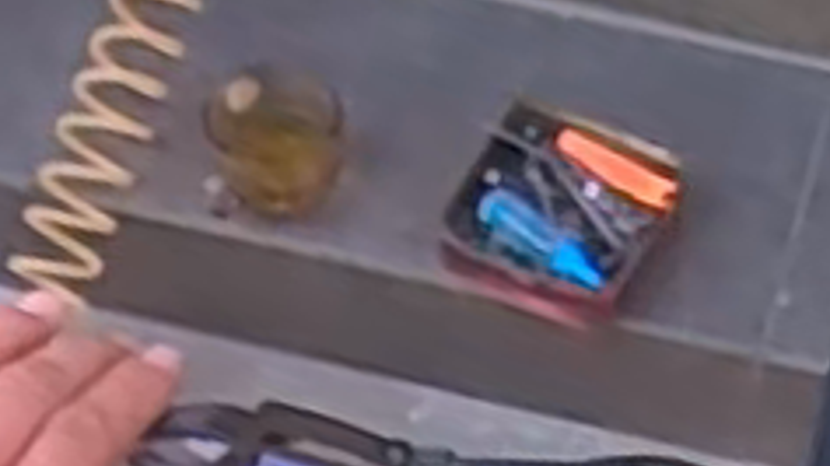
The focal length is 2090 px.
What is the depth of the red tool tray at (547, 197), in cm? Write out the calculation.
Endpoints: (469, 166), (649, 255)
Actual size ≈ 16.0 cm
Size in the image = √((649 - 469)² + (255 - 166)²) = 201 px
Distance = focal length · actual size / size in the image = 2090 · 16.0 / 201 = 166.4 cm
